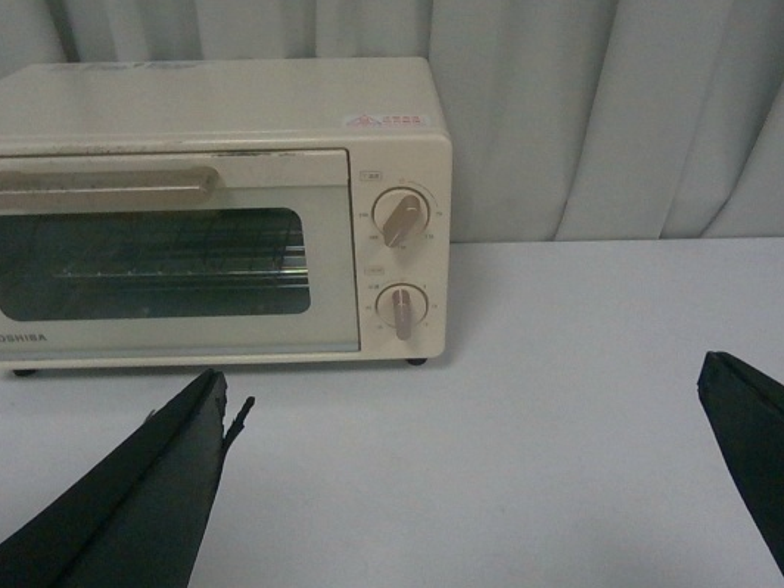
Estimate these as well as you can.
Question: how far left or right do the fingers have to go to be in line with the handle located at (14, 189)
In cm, please. Format: JSON Positive means right.
Answer: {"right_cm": -22.8}

Question: Along the approach vector, what's the offset from the TCP to the handle located at (14, 189)? In cm, please. Format: JSON
Answer: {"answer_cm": 23.0}

